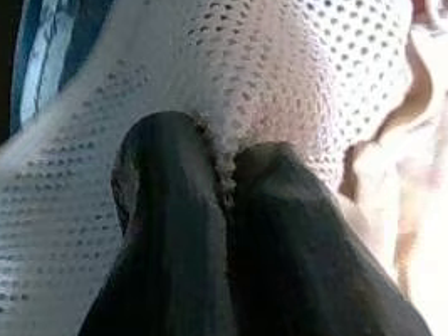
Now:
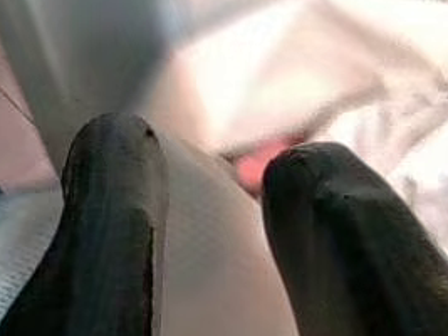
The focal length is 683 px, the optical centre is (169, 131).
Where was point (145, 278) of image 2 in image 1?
on the gripper
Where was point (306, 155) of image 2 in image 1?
on the gripper
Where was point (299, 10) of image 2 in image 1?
out of view
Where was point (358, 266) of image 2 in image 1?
on the gripper
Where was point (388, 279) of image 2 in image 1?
on the gripper
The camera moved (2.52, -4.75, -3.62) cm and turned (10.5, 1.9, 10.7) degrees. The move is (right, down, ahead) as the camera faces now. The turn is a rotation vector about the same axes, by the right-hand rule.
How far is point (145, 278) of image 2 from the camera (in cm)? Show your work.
Match in image 1: it moves with the camera, so can't triangulate
Depth by eye ≈ 6.6 cm
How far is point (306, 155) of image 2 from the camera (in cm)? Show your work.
Match in image 1: it moves with the camera, so can't triangulate
Depth by eye ≈ 9.5 cm
